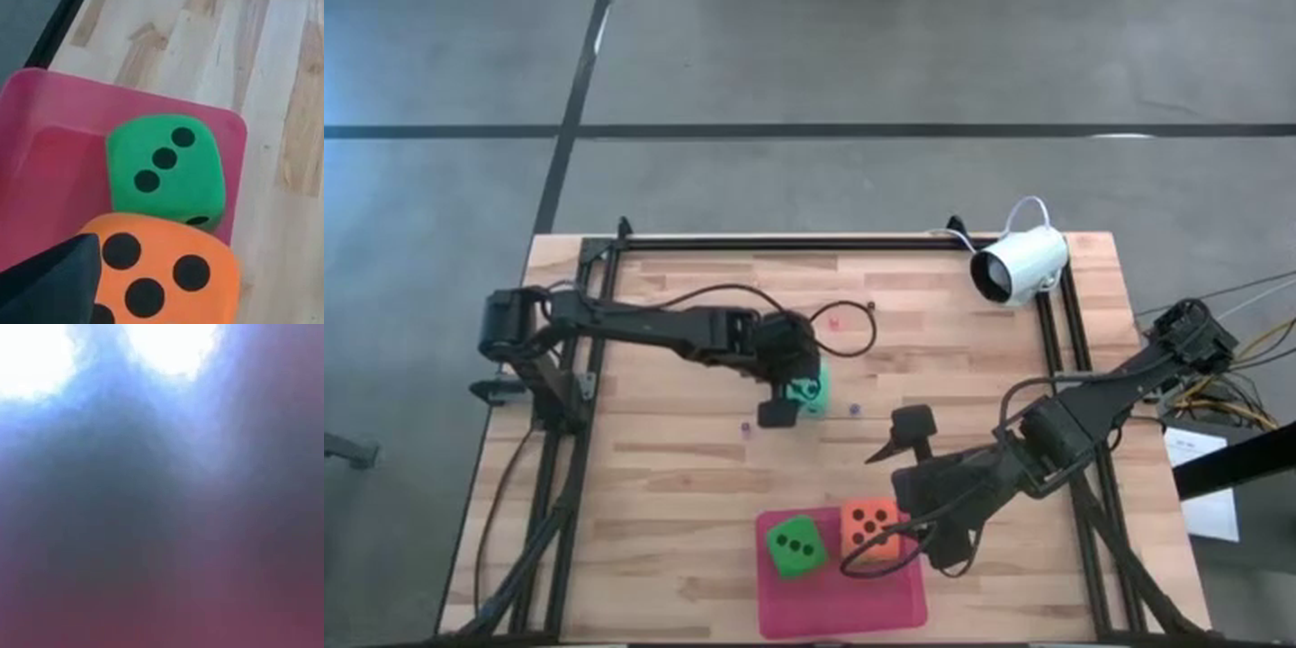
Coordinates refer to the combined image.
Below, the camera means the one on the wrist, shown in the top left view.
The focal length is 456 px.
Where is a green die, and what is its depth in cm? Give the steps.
Position in the image: (167, 171)
Edges: (109, 177), (223, 170)
Apparent size = sqrt((223 - 109)^2 + (177 - 170)^2) = 114 px
True size: about 7.8 cm
Distance = focal length * true size / apparent size = 456 * 7.8 / 114 = 31.2 cm
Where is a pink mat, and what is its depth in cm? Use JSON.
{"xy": [27, 170], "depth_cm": 37.6}
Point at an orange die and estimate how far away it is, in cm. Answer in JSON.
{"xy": [147, 314], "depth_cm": 19.3}
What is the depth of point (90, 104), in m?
0.379
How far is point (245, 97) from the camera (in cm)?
44.8
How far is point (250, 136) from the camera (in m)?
0.431
